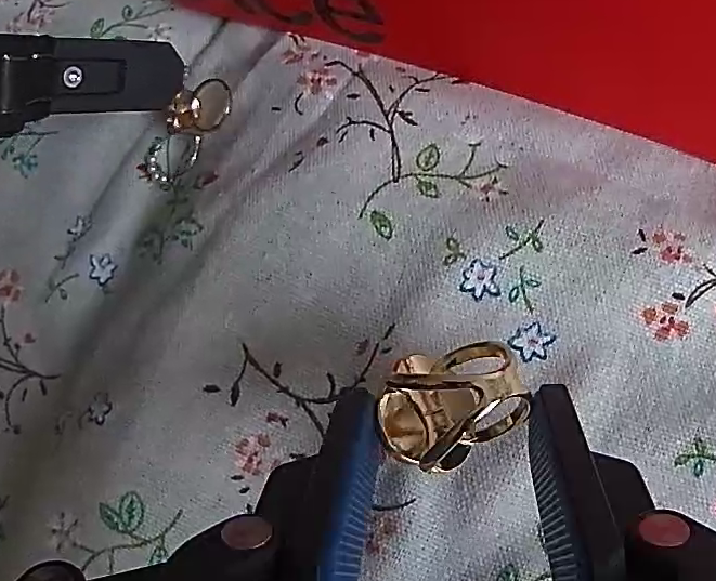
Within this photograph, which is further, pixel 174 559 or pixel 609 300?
pixel 609 300

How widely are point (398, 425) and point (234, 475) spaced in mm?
50

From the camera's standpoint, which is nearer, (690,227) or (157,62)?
(690,227)

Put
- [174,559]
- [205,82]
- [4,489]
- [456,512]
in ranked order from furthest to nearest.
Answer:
[205,82]
[4,489]
[456,512]
[174,559]

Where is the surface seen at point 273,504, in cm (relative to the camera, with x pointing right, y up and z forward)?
(-1.2, -3.0, 8.9)

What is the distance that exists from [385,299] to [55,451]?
93 mm

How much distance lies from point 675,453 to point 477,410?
5.3cm

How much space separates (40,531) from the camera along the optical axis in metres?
0.15

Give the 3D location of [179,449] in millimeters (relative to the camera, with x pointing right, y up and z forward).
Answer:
(-42, -37, 148)

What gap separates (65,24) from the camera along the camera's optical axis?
0.21 m

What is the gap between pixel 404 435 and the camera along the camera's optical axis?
11.4cm

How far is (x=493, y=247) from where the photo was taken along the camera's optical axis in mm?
152

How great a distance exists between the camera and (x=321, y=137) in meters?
0.17

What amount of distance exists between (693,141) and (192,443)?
0.461ft

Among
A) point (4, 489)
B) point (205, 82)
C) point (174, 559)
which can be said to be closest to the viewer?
point (174, 559)

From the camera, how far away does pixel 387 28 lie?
0.544 ft

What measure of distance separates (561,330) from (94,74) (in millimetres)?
125

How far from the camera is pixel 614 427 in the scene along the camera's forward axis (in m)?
0.13

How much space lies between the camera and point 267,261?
0.16 m

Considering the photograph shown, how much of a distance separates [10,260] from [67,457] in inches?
2.74

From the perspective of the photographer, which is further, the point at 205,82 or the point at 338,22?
the point at 205,82

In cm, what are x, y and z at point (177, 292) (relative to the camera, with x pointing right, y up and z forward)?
(-4.5, -0.1, 16.4)

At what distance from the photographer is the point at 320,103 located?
174mm
